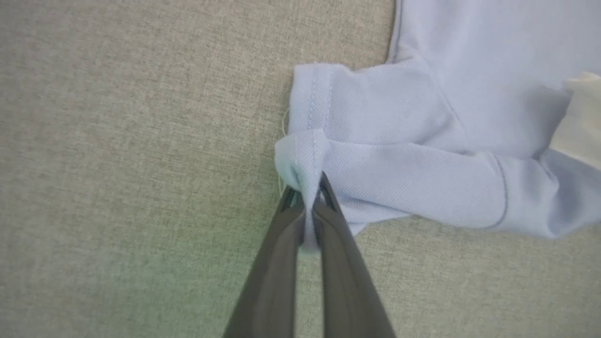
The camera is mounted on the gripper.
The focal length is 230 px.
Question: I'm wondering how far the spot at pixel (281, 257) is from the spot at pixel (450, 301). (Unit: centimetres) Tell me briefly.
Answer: Looks like 12.1 cm.

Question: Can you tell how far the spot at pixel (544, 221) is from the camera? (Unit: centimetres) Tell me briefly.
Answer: Maybe 12.5 cm.

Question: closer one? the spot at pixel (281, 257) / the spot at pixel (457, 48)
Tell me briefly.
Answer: The spot at pixel (281, 257).

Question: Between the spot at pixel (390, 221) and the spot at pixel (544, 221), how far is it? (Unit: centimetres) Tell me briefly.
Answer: ~9.1 cm

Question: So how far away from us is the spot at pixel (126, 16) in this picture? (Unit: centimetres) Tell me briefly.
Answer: Approximately 10.6 cm.

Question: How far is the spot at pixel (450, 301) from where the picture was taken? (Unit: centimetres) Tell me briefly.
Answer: That's 12.7 cm.

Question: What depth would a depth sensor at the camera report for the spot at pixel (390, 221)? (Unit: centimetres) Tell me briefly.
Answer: Maybe 12.4 cm.

